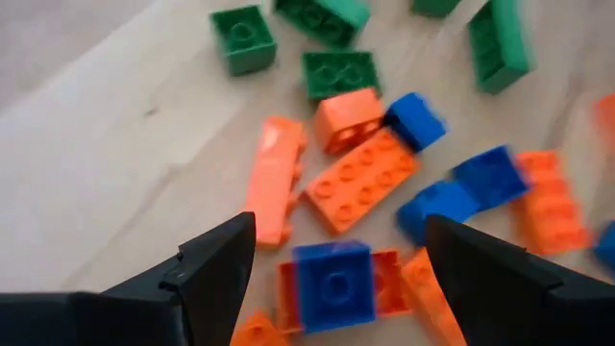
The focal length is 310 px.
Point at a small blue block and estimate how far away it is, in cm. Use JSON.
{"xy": [333, 263], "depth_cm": 13.7}
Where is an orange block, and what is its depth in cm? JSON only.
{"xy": [361, 178], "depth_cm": 17.5}
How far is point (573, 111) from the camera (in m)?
0.253
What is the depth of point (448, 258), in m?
0.090
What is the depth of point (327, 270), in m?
0.137
